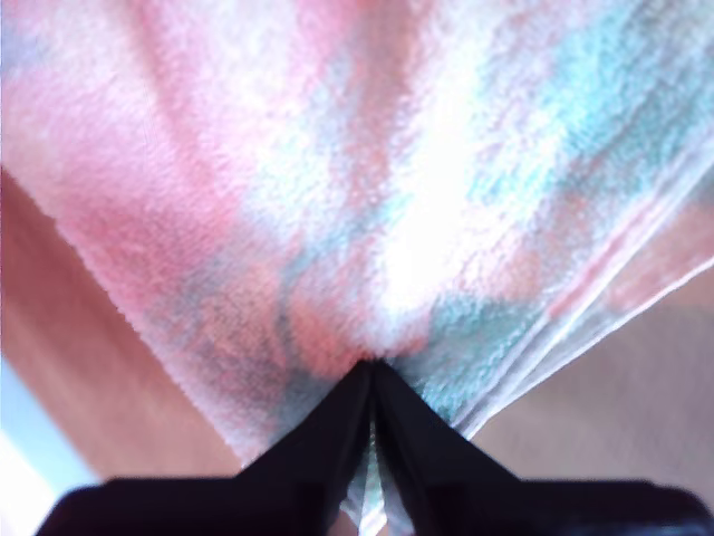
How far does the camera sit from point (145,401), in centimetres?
16 cm
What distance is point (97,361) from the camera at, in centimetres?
16 cm
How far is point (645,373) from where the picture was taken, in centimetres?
11 cm
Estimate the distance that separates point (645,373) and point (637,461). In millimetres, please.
21 mm
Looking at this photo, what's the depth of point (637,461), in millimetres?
111 mm
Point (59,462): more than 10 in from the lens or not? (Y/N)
N
